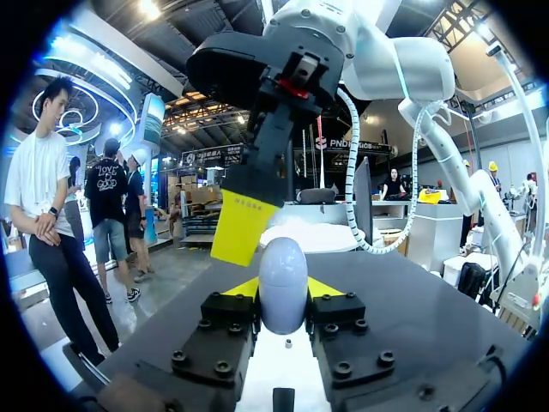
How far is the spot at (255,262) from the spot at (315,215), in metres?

0.899 metres

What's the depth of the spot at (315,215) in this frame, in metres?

1.398 metres

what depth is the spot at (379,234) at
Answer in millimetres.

1110 millimetres

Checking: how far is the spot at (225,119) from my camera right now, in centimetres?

493.9 centimetres

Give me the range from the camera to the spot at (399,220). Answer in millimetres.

2161 millimetres

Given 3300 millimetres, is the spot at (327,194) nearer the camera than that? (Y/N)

Y

